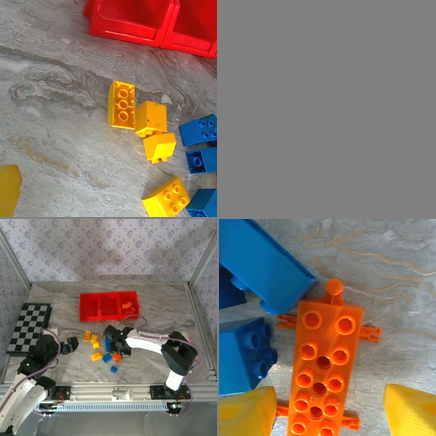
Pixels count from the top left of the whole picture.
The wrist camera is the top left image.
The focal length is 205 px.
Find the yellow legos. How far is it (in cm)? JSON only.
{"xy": [151, 118], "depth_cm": 26.7}
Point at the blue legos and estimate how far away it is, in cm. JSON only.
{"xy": [205, 130], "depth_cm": 29.2}
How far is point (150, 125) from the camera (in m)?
0.263
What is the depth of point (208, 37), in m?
0.381
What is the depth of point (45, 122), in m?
0.241
